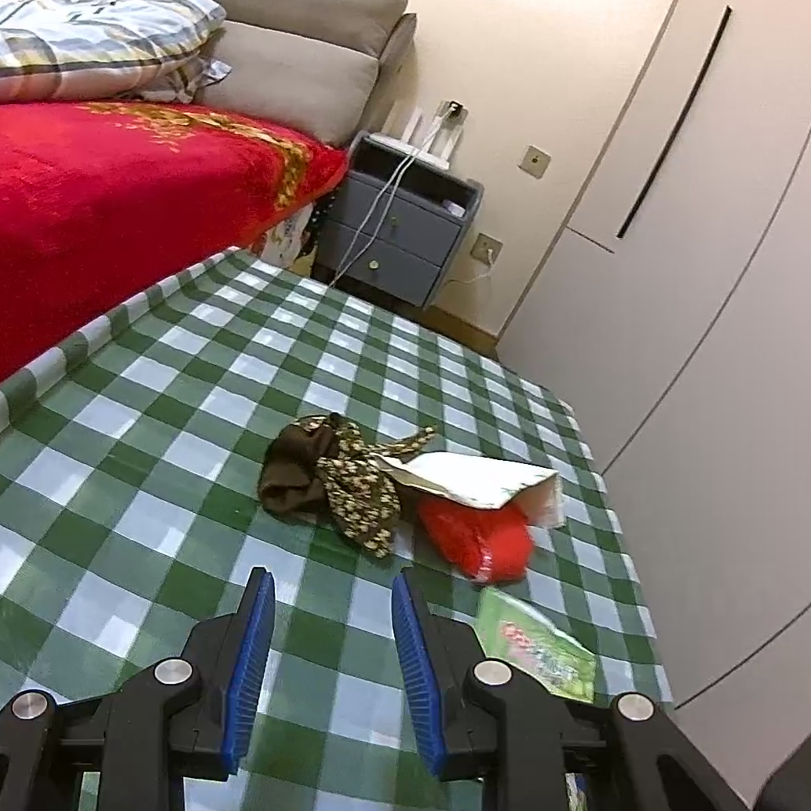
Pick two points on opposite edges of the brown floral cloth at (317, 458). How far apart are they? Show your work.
Physical span ≈ 7.1 cm
Edge pixels: (273, 441), (396, 488)
Span in the image = √((396 - 273)² + (488 - 441)²) = 132 px
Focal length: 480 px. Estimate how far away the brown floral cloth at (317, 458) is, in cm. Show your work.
Depth = focal length · physical span / span in the image = 480 · 7.1 / 132 = 25.8 cm
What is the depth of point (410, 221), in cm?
107.1
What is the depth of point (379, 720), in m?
0.19
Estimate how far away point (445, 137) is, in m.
1.20
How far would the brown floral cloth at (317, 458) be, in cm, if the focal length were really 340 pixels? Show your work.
Depth = focal length · physical span / span in the image = 340 · 7.1 / 132 = 18.3 cm
